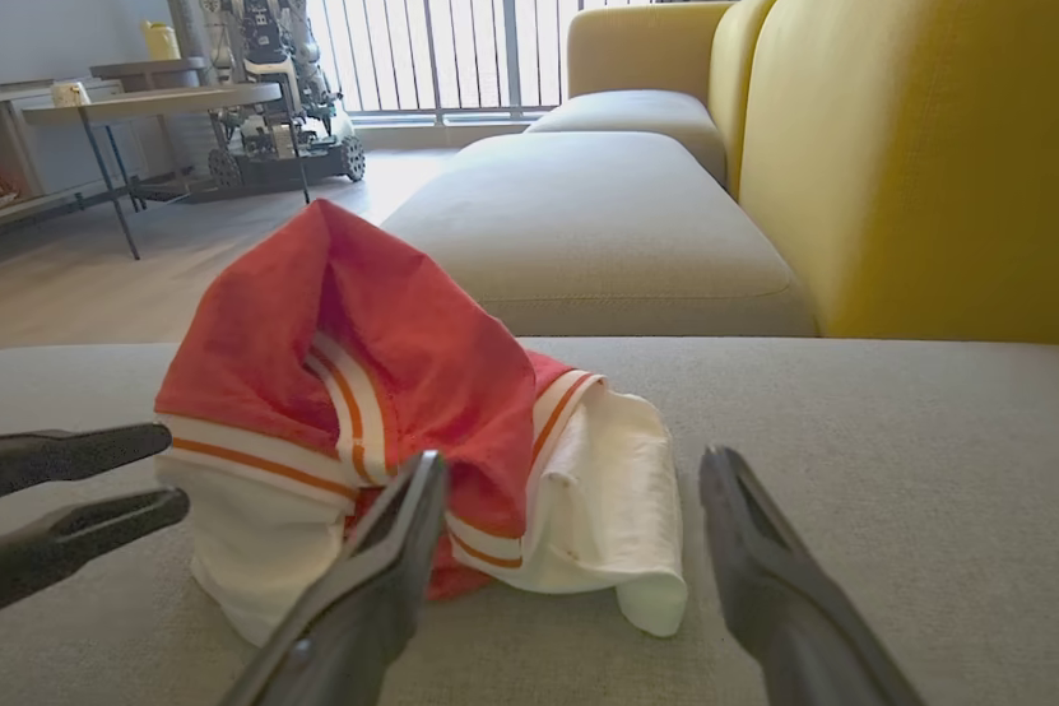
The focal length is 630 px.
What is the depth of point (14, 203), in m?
2.095
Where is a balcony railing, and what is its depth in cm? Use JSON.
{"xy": [439, 29], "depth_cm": 363.6}
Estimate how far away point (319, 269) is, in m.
0.236
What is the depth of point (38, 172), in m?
2.141
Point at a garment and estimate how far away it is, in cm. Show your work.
Location: (348, 367)
Edges: (167, 424), (655, 413)
Size in the image = sqrt((655 - 167)^2 + (424 - 413)^2) = 488 px
Real size ≈ 19.1 cm
Distance from the camera = focal length * real size / size in the image = 630 * 19.1 / 488 = 24.7 cm
